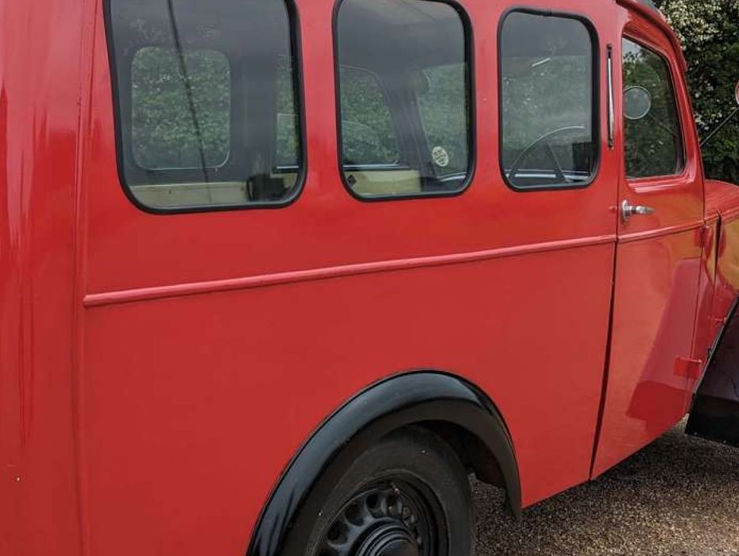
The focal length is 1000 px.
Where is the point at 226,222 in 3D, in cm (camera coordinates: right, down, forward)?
(-34, -13, 236)

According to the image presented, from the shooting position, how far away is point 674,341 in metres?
4.03

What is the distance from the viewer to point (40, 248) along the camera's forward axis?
81.6 inches

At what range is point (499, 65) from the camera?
311 cm

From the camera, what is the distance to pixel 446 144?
117 inches

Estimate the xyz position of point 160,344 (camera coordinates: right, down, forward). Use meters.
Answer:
(-0.47, 0.15, 2.25)

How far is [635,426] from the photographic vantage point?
385 cm

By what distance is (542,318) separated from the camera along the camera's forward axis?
3.26m

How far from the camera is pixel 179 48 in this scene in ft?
7.61

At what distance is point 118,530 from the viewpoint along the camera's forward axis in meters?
2.23

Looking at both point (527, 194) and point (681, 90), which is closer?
point (527, 194)

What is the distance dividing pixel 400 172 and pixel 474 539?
54.8 inches

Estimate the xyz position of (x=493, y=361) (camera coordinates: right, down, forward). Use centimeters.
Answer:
(39, 26, 311)

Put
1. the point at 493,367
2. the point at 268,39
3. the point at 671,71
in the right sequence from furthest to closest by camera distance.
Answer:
the point at 671,71 → the point at 493,367 → the point at 268,39

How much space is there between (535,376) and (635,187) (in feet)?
2.94

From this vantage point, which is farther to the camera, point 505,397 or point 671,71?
point 671,71

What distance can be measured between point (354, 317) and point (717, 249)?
93.1 inches

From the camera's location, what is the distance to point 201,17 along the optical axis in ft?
7.73

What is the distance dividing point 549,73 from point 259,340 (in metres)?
1.53

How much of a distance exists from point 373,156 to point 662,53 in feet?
6.17

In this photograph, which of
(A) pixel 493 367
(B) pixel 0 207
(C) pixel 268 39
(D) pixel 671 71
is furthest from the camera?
(D) pixel 671 71

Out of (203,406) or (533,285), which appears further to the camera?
(533,285)

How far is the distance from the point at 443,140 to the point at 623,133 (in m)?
0.96
